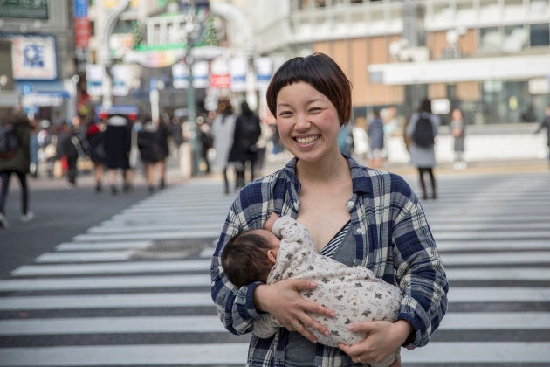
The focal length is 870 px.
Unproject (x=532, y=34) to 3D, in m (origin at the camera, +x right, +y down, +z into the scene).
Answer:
(12.82, -7.42, 43.41)

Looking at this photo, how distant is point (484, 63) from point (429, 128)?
47.0 feet

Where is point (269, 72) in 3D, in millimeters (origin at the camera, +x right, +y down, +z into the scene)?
(-244, -4792, 37469)

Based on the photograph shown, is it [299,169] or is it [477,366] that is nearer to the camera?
[299,169]

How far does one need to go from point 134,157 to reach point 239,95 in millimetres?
36749

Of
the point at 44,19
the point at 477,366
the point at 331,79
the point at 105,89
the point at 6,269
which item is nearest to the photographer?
the point at 331,79

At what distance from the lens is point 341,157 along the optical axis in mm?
2861

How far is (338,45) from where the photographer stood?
161ft

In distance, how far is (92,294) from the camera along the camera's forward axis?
922 centimetres

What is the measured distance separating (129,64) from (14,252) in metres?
64.4

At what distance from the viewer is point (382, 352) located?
8.25 feet

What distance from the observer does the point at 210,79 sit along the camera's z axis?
1679 inches

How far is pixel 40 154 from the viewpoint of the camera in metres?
40.5

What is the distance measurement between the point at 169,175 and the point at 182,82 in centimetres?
1567

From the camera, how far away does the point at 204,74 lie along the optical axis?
41562 mm

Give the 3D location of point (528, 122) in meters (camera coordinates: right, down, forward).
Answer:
(9.06, -2.17, 31.09)

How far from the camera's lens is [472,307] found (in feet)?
25.9

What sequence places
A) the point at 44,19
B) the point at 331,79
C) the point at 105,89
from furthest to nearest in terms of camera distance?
the point at 44,19 > the point at 105,89 > the point at 331,79

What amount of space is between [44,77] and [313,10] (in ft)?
52.2

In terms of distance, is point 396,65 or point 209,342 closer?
point 209,342

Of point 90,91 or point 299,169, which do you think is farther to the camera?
point 90,91

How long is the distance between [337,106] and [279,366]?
824 mm

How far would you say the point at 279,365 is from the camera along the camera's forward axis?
2.66 meters
